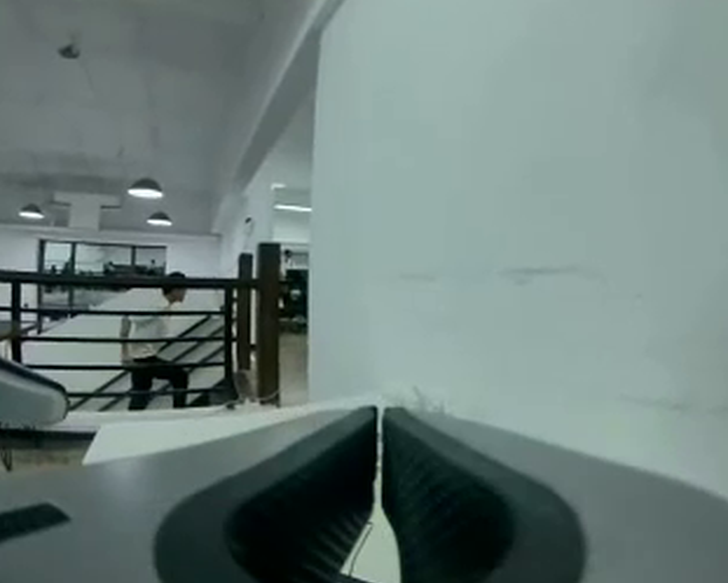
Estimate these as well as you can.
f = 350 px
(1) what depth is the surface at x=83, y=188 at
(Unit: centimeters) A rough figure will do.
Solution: 536
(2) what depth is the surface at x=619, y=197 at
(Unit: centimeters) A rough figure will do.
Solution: 35
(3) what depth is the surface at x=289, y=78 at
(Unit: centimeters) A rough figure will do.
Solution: 173
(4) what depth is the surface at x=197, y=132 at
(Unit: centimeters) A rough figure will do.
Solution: 523
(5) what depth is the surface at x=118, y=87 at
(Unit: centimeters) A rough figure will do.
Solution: 377
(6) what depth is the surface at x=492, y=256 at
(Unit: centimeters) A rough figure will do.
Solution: 54
